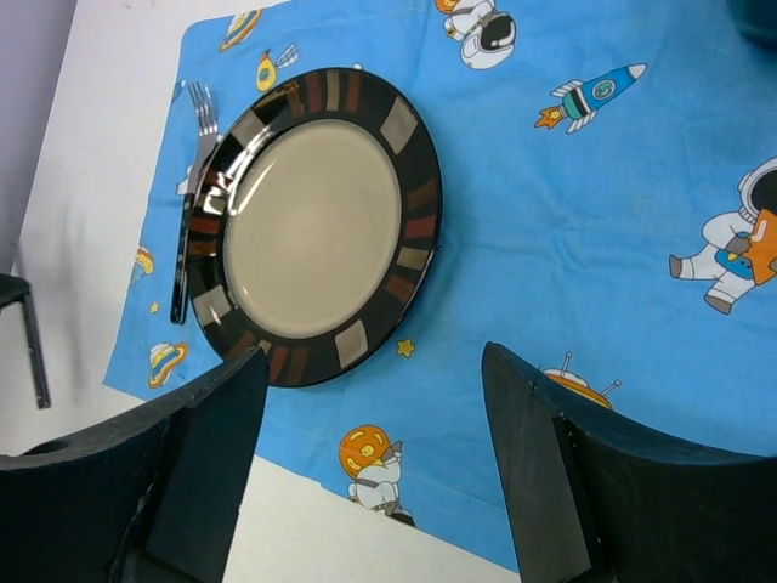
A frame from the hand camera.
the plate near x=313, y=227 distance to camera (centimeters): 34.2
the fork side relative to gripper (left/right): left
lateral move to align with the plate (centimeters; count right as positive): -4.9
